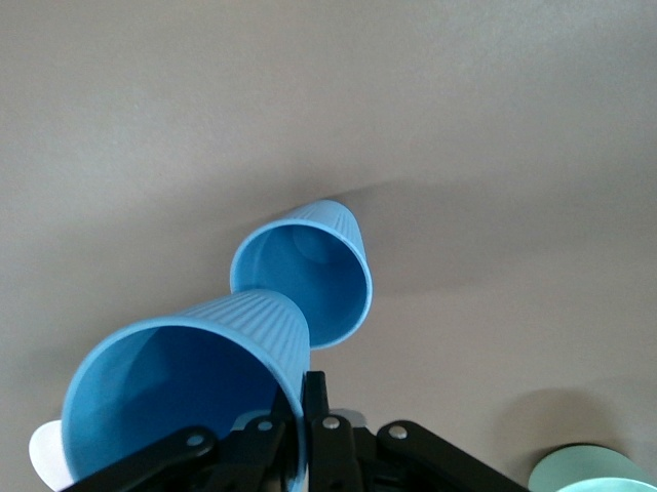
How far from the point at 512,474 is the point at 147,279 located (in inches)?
15.63

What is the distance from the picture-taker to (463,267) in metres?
0.320

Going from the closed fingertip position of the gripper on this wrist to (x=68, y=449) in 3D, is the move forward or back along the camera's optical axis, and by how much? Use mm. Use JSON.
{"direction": "back", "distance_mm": 32}

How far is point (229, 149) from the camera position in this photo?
0.998ft

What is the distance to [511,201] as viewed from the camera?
0.973 ft

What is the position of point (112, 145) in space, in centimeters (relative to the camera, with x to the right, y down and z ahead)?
(-17.4, -8.2, 31.3)

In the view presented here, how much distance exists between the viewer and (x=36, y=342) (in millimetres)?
396

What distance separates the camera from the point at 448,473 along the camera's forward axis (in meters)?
0.093

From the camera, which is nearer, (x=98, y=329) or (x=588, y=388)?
(x=588, y=388)

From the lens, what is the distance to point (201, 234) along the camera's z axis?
1.088 ft

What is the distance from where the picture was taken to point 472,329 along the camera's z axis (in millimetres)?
339

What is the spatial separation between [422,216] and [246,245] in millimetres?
149

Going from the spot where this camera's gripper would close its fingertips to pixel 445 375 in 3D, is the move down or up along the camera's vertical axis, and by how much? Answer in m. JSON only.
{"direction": "down", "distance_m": 0.056}

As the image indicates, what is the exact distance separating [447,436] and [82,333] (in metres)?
0.368

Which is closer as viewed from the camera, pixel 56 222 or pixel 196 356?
pixel 196 356

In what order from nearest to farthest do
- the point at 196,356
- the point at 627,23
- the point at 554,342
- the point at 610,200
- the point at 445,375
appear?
the point at 196,356
the point at 627,23
the point at 610,200
the point at 554,342
the point at 445,375

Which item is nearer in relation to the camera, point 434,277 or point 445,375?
point 434,277

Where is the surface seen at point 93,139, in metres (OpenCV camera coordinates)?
(-0.189, -0.086, 0.313)

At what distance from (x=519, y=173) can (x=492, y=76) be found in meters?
0.072

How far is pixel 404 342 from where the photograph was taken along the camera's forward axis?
352 millimetres

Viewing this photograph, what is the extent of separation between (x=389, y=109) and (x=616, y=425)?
0.343m

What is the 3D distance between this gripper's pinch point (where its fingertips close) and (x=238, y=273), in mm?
85

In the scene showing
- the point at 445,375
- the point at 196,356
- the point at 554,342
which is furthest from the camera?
the point at 445,375

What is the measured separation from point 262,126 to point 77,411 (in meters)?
0.220

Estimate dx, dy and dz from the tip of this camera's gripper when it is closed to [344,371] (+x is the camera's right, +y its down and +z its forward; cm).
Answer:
(2.3, 5.5, 20.5)

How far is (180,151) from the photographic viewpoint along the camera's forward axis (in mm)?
309

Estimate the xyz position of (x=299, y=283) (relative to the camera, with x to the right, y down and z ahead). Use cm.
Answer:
(-2.3, 2.6, 28.6)
